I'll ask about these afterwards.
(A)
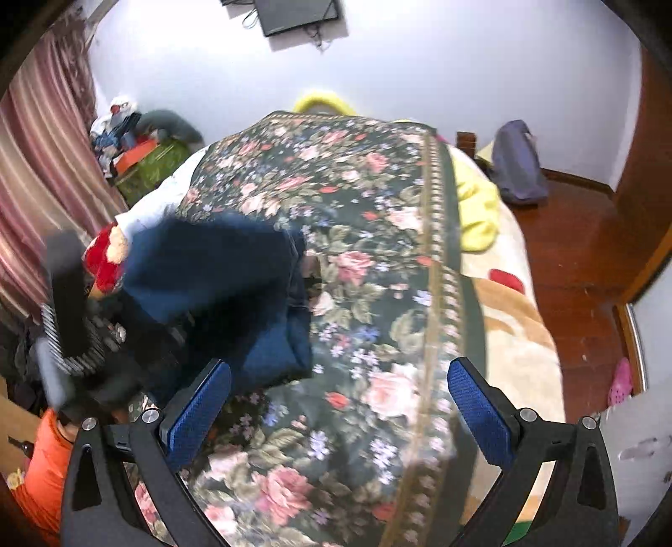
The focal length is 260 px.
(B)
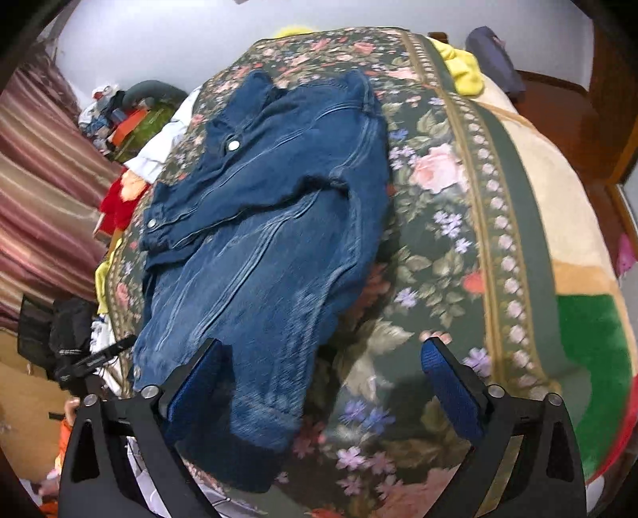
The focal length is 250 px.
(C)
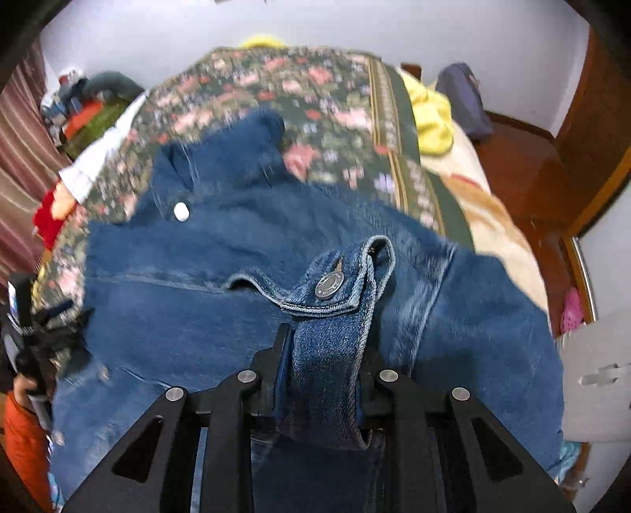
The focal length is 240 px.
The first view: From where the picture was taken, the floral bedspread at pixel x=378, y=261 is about 30.8 cm away.
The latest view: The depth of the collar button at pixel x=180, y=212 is 24.1 cm.
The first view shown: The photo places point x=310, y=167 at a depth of 48.2 cm.
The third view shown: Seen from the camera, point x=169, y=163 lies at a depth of 24.4 cm.
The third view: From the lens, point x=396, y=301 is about 13.5 cm away.
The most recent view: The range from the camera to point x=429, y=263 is 14.6 cm.
